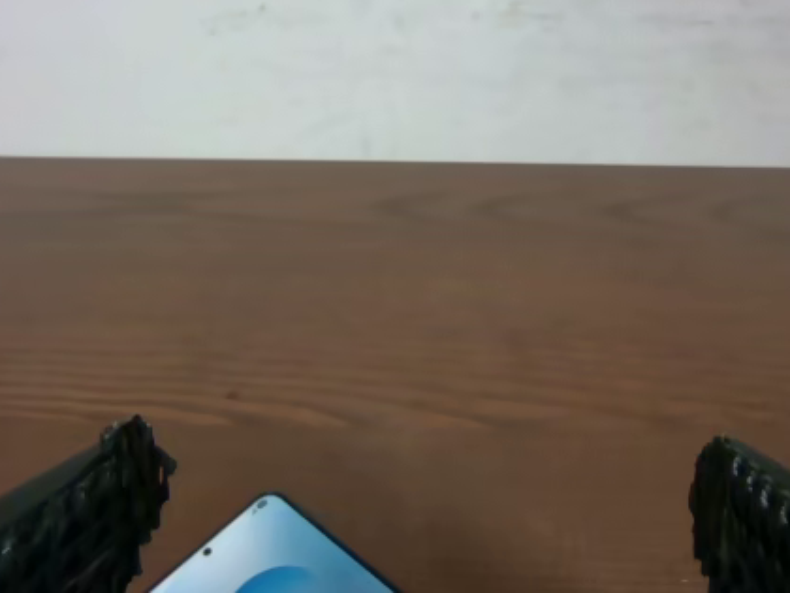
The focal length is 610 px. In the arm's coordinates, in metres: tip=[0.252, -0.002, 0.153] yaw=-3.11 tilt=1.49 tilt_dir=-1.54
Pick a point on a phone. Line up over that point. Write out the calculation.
Phone: pixel (269, 554)
Where the gripper would land: below the image
Gap right in the image: about -0.062 m
Gap up in the image: about 0.086 m
Image right, in the arm's axes = (cos(yaw), sin(yaw)) = (cos(-3.11), sin(-3.11)) = (-1.000, -0.032)
Image up, in the arm's axes = (-sin(yaw), cos(yaw)) = (0.032, -1.000)
Move = gap right * image right + gap up * image up = -0.062 * (-1.000, -0.032) + 0.086 * (0.032, -1.000) = (0.065, -0.084) m
Target = tip + move = (0.252, -0.002) + (0.065, -0.084) = (0.317, -0.086) m
Length of the move = sqrt(0.065^2 + (-0.084)^2) = 0.106 m
Lined up before the move (within 0.02 m)? 0.106 >= 0.02, so no
